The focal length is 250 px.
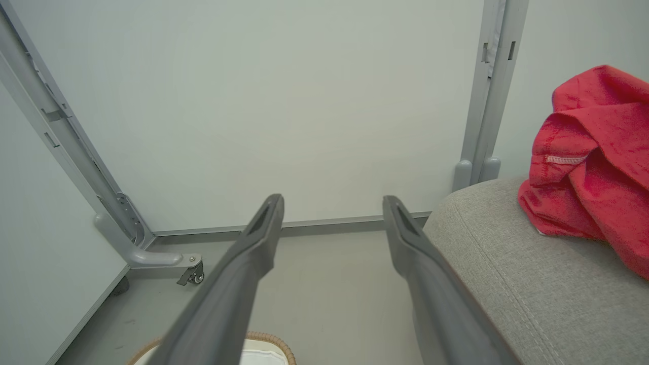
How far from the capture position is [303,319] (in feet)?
1.903

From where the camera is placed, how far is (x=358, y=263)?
0.696 metres

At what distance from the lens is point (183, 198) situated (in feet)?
2.414

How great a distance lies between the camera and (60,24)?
0.487m

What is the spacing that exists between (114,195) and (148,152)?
0.202 metres

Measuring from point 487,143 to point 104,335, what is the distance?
3.571 feet

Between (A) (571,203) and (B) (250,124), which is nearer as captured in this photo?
(A) (571,203)

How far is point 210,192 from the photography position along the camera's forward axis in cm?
72.0

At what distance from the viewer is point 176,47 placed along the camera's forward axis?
0.516m

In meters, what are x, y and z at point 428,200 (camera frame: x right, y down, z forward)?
(0.296, 0.052, 0.700)

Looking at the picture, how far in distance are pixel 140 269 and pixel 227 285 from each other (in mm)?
950

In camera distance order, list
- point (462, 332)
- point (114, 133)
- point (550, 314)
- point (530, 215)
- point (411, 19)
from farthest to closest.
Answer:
point (114, 133) → point (411, 19) → point (530, 215) → point (550, 314) → point (462, 332)

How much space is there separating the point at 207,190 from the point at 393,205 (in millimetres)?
713

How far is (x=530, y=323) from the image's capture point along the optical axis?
21.1 cm

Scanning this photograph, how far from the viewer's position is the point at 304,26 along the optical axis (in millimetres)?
492

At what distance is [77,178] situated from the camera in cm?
57.5

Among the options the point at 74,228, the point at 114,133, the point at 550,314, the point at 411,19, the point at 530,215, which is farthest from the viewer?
the point at 114,133

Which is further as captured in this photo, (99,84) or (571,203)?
(99,84)

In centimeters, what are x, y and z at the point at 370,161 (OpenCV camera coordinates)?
(12.2, -5.3, 64.5)

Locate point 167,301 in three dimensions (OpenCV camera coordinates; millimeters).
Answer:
(-434, 332, 674)

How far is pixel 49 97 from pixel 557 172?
0.954 meters

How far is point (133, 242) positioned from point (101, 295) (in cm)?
18.8

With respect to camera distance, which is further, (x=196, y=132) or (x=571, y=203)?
(x=196, y=132)
